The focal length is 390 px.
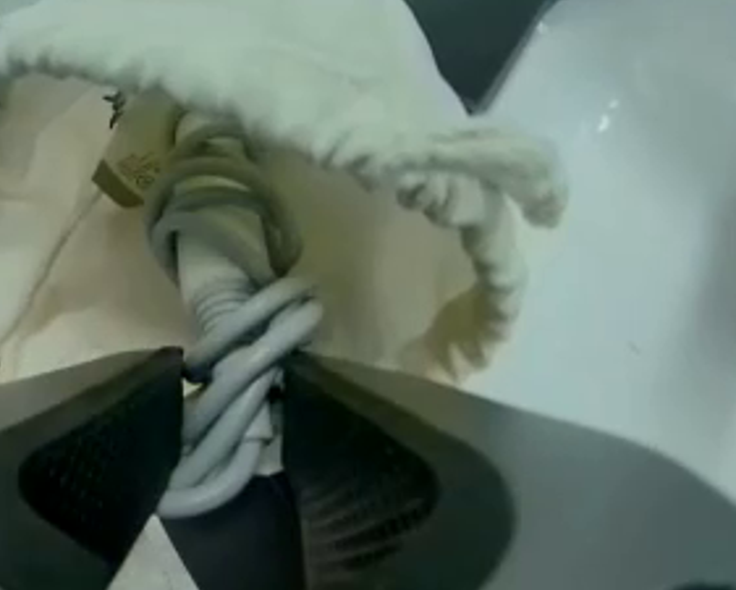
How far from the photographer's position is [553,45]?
0.208m

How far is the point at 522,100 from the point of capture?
0.662 ft

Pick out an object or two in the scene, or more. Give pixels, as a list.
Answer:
- coiled cord (223,287)

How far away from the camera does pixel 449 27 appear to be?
0.749ft

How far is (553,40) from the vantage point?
8.19 inches

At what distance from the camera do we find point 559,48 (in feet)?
0.681
